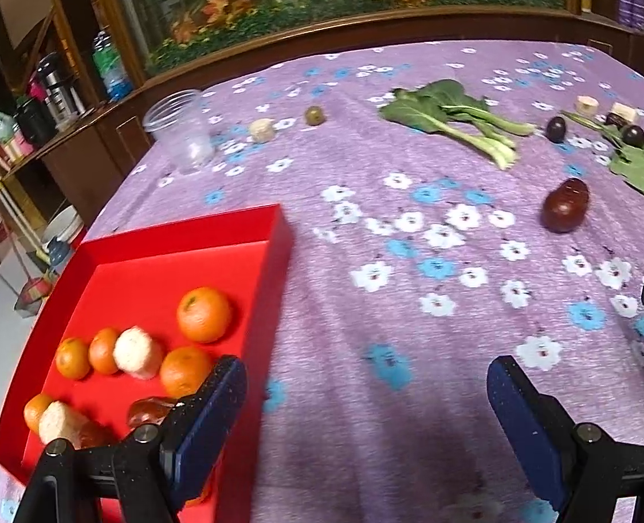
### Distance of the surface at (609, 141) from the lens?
26cm

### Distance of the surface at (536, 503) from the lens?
11cm

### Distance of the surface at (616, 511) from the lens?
9cm

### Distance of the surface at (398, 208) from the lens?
26cm

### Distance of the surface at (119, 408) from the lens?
20cm

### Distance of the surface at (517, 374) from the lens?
9cm

